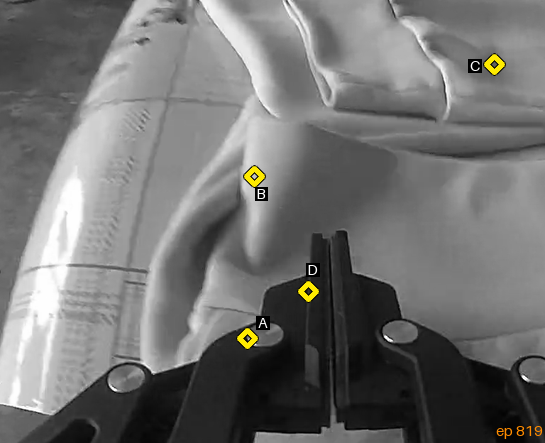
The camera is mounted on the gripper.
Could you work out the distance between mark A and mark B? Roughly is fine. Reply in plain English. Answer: Measured in 3D, the distance from mark A to mark B is 8 cm.
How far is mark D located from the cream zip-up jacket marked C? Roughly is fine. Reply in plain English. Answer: Straight-line distance, mark D to the cream zip-up jacket marked C: 23 cm.
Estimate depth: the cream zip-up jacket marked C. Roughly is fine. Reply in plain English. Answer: From the viewpoint of this photo, the cream zip-up jacket marked C is 25 cm away.
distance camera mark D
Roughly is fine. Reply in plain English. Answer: The depth of mark D is 10 cm.
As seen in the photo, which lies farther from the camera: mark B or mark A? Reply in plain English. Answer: Of the pair mark B and mark A, the one farther out is mark B.
